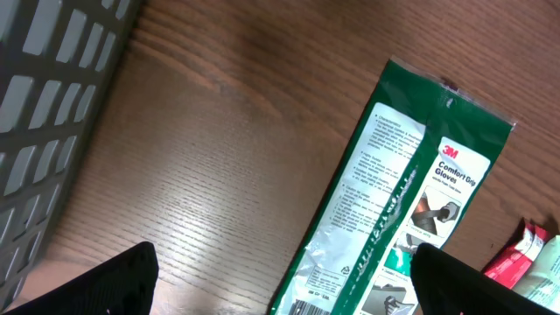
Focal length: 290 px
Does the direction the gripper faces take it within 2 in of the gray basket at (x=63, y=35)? No
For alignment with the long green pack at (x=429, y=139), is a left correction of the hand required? No
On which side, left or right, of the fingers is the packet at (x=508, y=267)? right
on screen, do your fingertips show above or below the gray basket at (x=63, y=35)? Below
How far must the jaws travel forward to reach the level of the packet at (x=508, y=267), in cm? 13.7
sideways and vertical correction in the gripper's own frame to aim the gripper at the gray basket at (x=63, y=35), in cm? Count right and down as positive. (-10.4, -6.6)
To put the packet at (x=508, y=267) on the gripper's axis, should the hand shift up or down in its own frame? down
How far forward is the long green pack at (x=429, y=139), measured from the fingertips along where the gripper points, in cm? 16.4
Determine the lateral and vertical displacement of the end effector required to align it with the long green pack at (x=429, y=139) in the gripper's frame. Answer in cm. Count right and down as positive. (13.2, 2.4)
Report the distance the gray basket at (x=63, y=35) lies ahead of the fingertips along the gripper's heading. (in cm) 7.6
